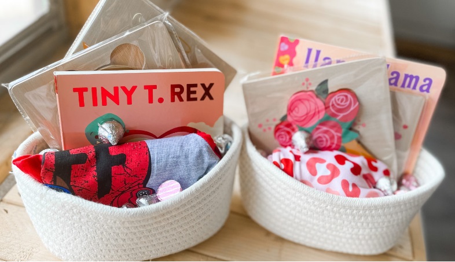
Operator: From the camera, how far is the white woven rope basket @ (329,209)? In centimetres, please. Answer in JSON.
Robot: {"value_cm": 62.7}
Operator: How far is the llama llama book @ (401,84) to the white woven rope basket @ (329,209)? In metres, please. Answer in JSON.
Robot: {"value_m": 0.159}
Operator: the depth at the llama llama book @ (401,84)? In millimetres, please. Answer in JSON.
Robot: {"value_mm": 674}
